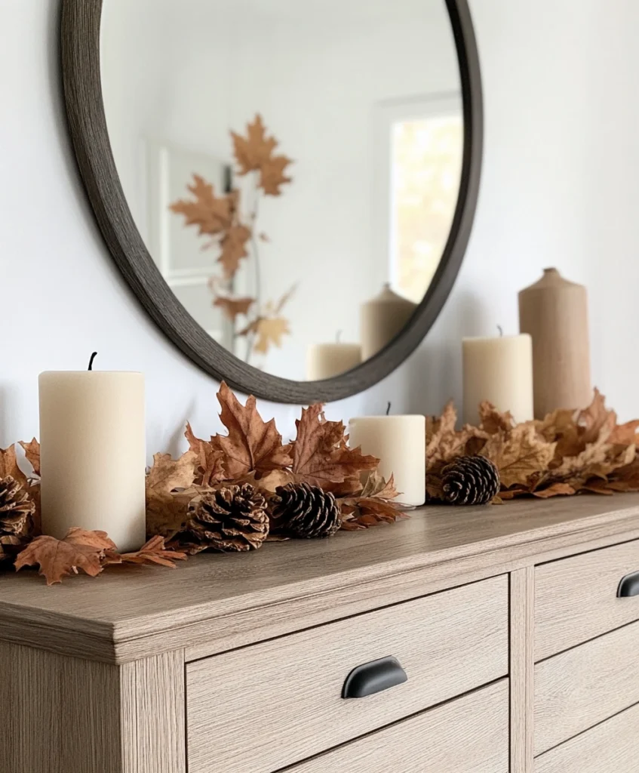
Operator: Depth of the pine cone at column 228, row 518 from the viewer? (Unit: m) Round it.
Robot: 1.16
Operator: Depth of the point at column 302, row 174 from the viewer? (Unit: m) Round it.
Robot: 1.50
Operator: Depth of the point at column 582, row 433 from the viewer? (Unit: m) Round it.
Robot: 1.62
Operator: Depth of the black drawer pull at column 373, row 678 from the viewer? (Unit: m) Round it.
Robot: 1.11
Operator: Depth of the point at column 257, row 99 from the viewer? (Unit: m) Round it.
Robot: 1.43
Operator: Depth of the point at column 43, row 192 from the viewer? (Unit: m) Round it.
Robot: 1.25
